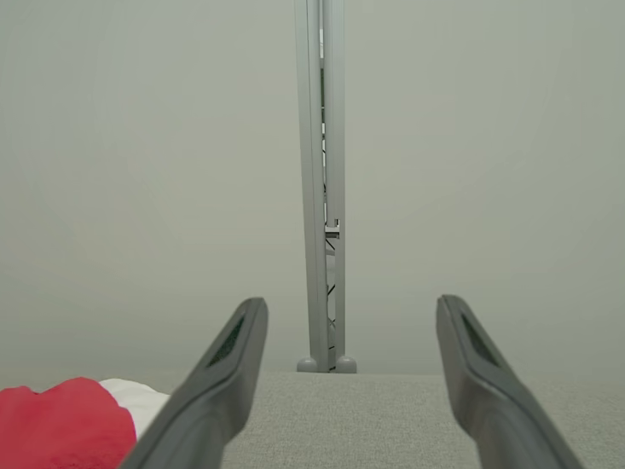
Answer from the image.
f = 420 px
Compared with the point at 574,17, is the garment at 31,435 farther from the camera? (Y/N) N
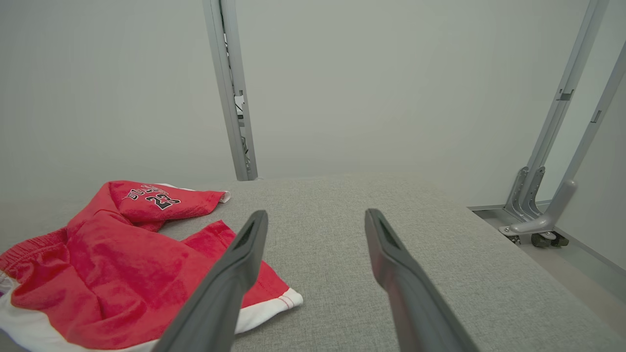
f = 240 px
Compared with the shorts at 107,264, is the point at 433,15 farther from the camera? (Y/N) Y
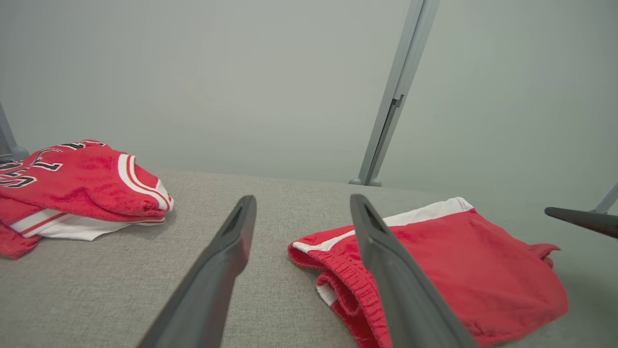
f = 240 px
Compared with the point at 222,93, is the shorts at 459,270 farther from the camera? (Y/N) N
